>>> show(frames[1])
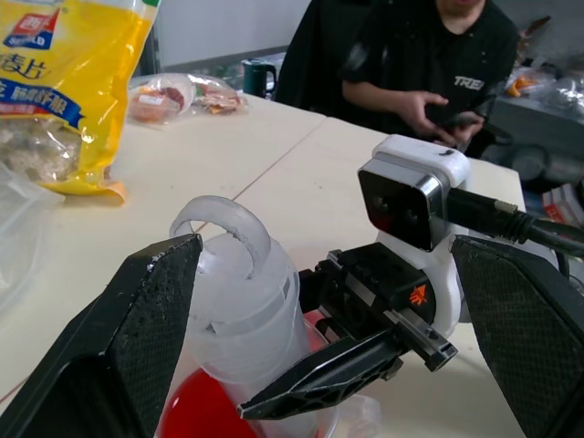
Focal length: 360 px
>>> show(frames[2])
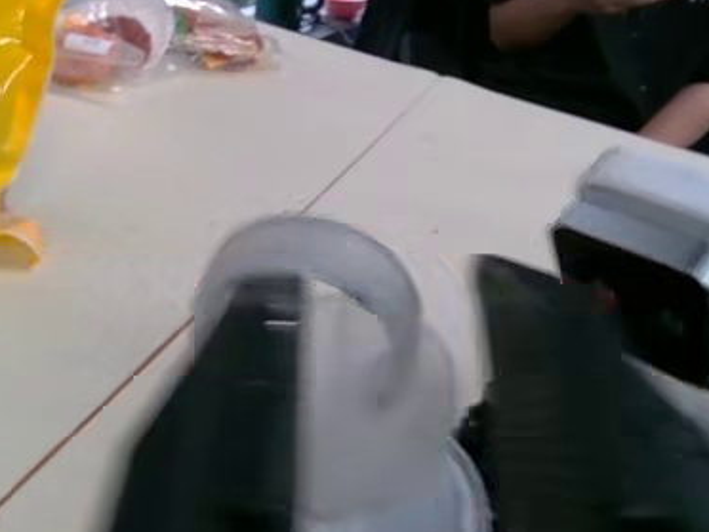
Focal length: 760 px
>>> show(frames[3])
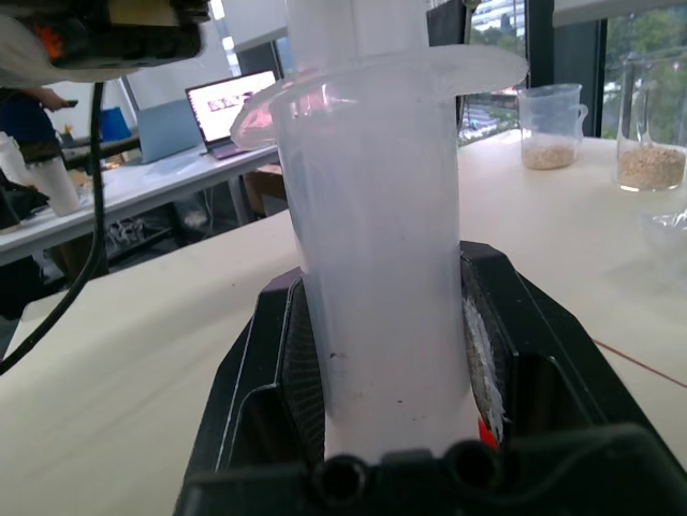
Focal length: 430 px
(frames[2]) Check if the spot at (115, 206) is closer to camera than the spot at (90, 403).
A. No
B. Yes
A
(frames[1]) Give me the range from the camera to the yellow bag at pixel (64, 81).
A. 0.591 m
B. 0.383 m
B
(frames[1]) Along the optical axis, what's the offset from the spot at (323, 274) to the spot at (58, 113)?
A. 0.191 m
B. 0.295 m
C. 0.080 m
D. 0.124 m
A
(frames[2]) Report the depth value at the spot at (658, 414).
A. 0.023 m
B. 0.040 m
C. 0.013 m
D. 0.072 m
D
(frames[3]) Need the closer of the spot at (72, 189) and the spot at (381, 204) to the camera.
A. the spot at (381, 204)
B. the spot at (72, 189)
A
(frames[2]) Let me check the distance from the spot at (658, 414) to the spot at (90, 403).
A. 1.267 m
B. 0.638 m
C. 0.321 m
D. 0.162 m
C
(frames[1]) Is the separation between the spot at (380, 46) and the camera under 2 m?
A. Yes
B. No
A
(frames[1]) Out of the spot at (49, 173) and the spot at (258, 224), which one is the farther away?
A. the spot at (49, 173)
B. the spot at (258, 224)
A
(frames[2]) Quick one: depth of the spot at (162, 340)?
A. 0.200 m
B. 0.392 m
B
